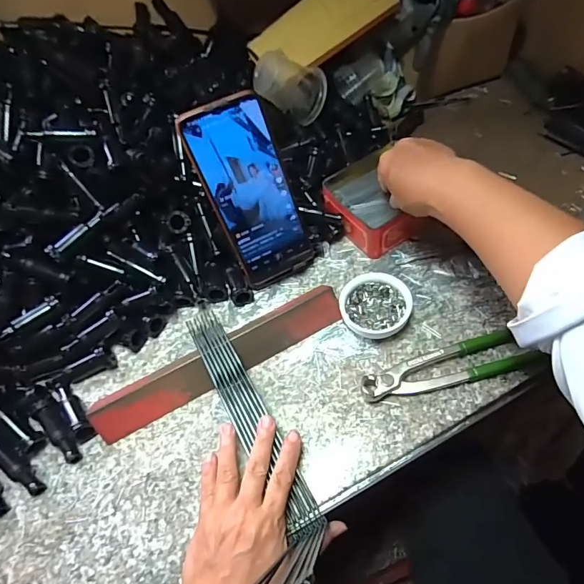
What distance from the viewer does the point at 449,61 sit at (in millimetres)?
660

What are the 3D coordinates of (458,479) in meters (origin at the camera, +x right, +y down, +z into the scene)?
(0.203, 0.229, 0.447)

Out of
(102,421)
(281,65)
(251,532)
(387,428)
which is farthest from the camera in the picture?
(281,65)

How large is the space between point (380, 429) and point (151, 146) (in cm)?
38.4

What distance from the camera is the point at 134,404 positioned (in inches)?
15.74

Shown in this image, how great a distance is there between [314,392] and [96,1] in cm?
52.7

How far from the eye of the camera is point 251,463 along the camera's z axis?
337 mm

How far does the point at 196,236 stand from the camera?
1.599ft

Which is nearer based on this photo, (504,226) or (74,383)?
(504,226)

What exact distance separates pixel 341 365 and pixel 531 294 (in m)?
0.195

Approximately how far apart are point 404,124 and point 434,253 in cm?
26.8

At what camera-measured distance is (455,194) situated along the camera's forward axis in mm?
349

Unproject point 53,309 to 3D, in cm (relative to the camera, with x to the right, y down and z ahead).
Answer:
(-23.6, 2.4, 45.5)

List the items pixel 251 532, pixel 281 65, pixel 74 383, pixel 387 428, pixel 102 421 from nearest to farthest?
pixel 251 532 < pixel 387 428 < pixel 102 421 < pixel 74 383 < pixel 281 65

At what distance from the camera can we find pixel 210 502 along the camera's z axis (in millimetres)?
334

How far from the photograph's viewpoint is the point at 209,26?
24.79 inches

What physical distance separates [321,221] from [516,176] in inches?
11.98

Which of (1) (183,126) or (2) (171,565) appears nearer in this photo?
(2) (171,565)

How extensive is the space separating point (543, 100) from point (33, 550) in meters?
0.872

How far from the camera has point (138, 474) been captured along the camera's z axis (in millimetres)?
378

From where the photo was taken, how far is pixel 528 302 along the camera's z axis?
0.272 metres

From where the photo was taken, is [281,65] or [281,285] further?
[281,65]

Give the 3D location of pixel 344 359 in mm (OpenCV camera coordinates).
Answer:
(56, 72, 411)
